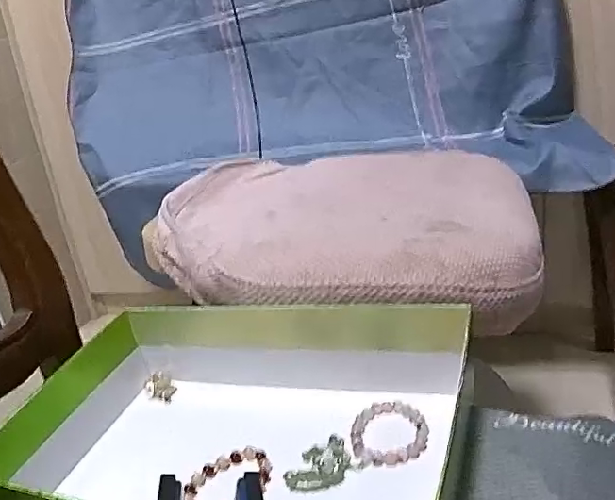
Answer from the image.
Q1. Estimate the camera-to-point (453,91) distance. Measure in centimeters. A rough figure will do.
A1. 98 cm

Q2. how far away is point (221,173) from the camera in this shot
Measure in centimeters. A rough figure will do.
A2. 71 cm

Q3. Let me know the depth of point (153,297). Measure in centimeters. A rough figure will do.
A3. 147 cm

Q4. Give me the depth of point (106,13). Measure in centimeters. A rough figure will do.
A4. 106 cm

